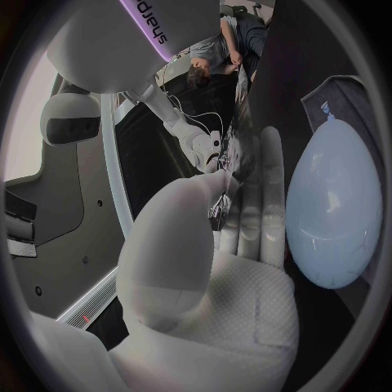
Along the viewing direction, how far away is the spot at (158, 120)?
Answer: 4.4 feet.
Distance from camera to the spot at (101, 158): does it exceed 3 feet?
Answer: Yes.
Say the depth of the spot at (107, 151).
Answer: 4.5 feet.
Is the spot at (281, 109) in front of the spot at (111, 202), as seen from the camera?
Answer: Yes.
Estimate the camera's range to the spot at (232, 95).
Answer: 3.7 feet.
